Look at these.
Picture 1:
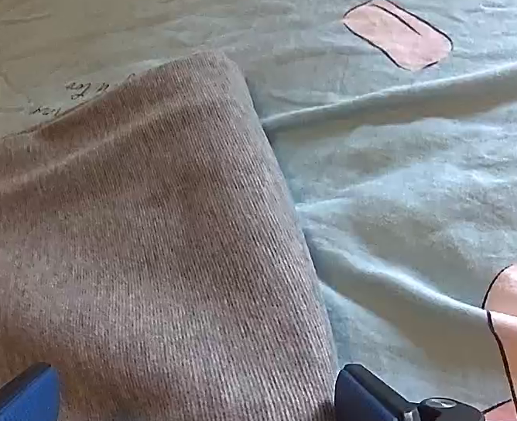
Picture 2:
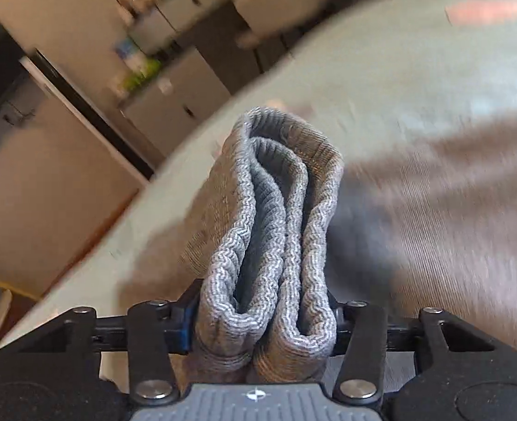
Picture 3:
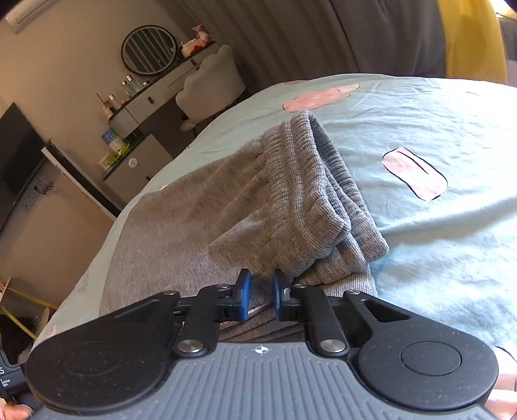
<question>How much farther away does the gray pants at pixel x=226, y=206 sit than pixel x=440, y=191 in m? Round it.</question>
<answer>About 0.07 m.</answer>
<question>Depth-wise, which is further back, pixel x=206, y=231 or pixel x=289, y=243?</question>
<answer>Pixel x=206, y=231.</answer>
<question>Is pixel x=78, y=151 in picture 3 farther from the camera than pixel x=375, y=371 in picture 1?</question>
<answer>Yes.</answer>
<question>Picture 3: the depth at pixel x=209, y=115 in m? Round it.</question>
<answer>About 1.34 m.</answer>
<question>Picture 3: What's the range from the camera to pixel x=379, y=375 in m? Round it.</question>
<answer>About 0.04 m.</answer>
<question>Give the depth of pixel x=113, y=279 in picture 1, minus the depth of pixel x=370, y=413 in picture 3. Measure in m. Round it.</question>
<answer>0.18 m.</answer>
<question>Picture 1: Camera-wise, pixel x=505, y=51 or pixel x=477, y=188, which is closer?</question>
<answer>Pixel x=477, y=188.</answer>
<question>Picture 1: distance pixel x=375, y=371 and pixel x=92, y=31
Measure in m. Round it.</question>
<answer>About 0.39 m.</answer>
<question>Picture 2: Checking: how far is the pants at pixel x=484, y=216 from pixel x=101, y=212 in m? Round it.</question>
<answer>About 1.96 m.</answer>
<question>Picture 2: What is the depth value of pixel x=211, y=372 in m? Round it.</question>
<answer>About 0.10 m.</answer>
